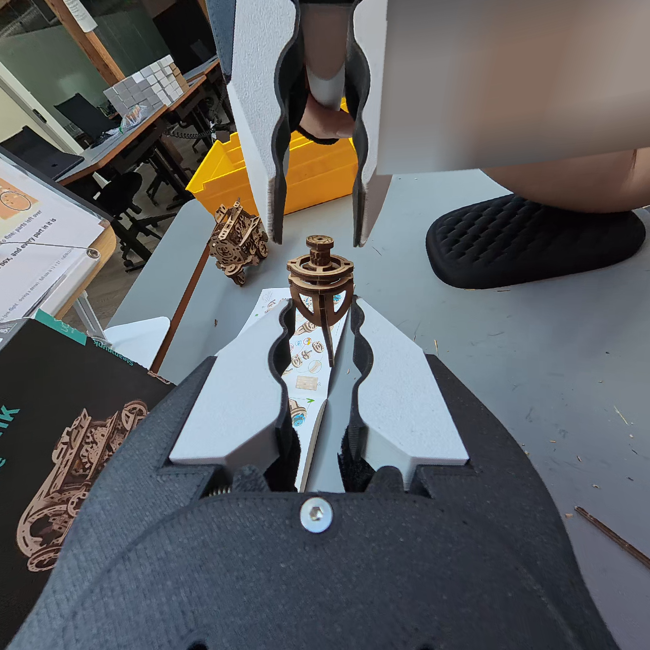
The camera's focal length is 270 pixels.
**Question:** From the camera, how far is the larger wooden model assembly at x=237, y=242? Answer in cm. No need to be exact. Digits only.
**Answer:** 40

**Question:** What's the distance to the grey table at x=492, y=369 from the camera position? Answer in cm. No need to be exact. Digits only.
**Answer:** 23

**Question:** For this photo, is the point at x=189, y=210 or the point at x=135, y=200 closer to the camera?
**Answer:** point at x=189, y=210

**Question:** What's the distance from my viewpoint to the point at x=546, y=240? Answer in cm. No need to be exact. Digits only.
**Answer:** 27

**Question:** Which one's further back, the point at x=185, y=301 or the point at x=317, y=395?
**Answer:** point at x=185, y=301

